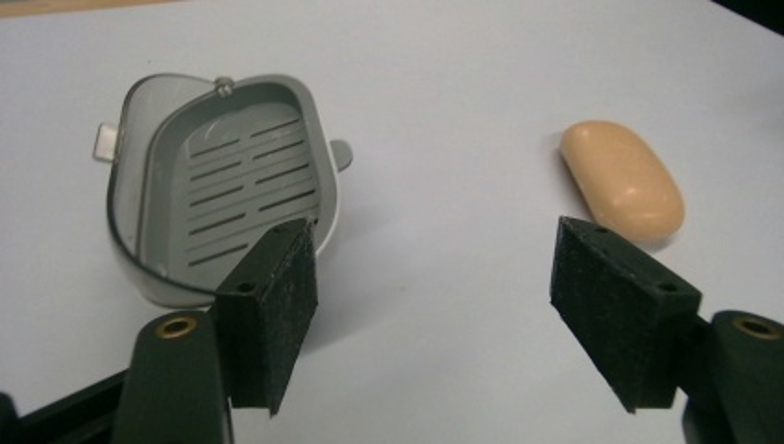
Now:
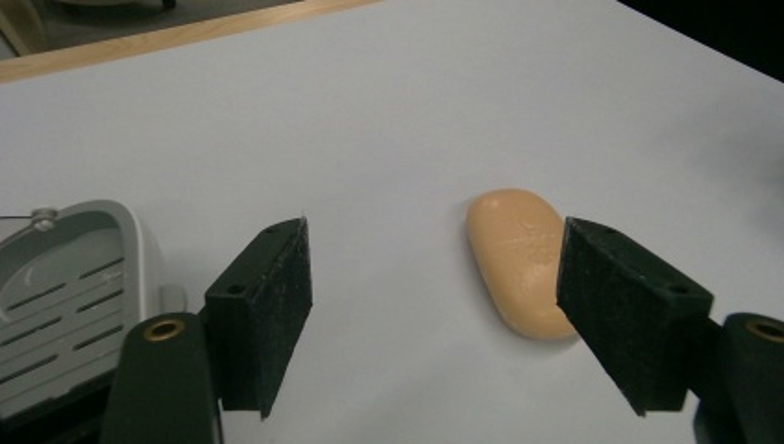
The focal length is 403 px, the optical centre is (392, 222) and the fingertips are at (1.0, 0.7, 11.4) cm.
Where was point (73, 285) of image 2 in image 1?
[246, 141]
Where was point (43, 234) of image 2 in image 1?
[222, 99]
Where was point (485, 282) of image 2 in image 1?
[580, 189]
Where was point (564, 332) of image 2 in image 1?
[659, 233]
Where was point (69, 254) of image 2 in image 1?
[242, 118]
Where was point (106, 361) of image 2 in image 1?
[287, 191]
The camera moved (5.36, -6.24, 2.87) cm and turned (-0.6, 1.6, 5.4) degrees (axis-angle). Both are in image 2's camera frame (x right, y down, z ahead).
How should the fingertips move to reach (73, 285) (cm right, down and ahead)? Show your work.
In image 1: (246, 141)
Lens distortion: small
With the camera's turn undone = (246, 141) rotated by (0.6, -1.6, -5.4) degrees = (226, 151)
Disparity in x = 226 - 73 = 153 px
Pixels from centre = 226 - 392 = -166 px
Depth = (focal length * move right - pixels from centre * move ahead) / disparity = (403 * 5.36 - (-166) * 2.87) / 153 = (2160.08 - (-476.42)) / 153 = 2636.5 / 153 = 17.2 cm
Right of the camera: about -13.8 cm
Down from the camera: about 2.8 cm
From the fingertips = (right, down, depth) - fingertips = (-13.8, 2.8, 17.2) - (1.0, 0.7, 11.4) = (-14.8, 2.1, 5.8) cm
Would the fingertips close on that exact spot? no
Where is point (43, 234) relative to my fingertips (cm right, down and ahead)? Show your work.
In image 1: (222, 99)
Lens distortion: small
With the camera's turn undone = (222, 99) rotated by (0.6, -1.6, -5.4) degrees = (197, 110)
Disparity in x = 197 - 43 = 154 px
Pixels from centre = 197 - 392 = -195 px
Depth = (focal length * move right - pixels from centre * move ahead) / disparity = (403 * 5.36 - (-195) * 2.87) / 154 = (2160.08 - (-559.65)) / 154 = 2719.73 / 154 = 17.7 cm
Right of the camera: about -15.5 cm
Down from the camera: about 0.5 cm
From the fingertips = (right, down, depth) - fingertips = (-15.5, 0.5, 17.7) - (1.0, 0.7, 11.4) = (-16.5, -0.2, 6.3) cm
Would the fingertips close on that exact spot? no
